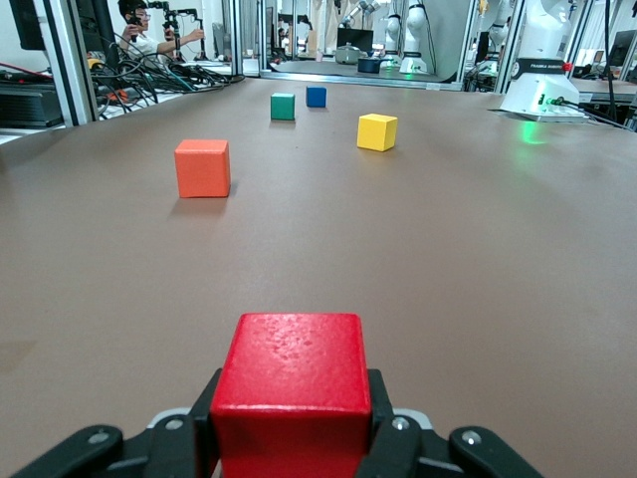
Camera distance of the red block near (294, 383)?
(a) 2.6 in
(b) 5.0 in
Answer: b
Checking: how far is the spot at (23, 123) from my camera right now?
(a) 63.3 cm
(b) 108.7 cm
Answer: a
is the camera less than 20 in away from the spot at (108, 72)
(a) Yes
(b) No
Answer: b
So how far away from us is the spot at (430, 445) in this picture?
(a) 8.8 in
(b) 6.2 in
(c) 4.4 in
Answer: c
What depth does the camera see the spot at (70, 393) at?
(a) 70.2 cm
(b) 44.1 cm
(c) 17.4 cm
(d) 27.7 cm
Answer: c
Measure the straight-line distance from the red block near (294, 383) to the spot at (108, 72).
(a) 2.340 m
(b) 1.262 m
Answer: b
